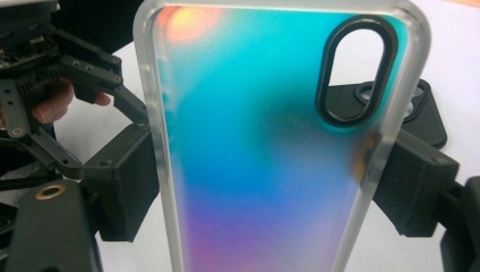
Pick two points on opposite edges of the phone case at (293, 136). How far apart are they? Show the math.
Physical size ≈ 7.8 cm
Edge pixels: (153, 136), (395, 136)
Size in pixels = 395 − 153 = 242 px
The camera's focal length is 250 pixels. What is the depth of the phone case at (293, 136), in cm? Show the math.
Distance from the camera = focal length × physical size / size in pixels = 250 × 7.8 / 242 = 8.1 cm
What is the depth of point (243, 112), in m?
0.077
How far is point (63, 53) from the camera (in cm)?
21.2
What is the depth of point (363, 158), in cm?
8.1
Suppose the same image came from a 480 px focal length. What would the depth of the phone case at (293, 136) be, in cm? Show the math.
Distance from the camera = focal length × physical size / size in pixels = 480 × 7.8 / 242 = 15.5 cm
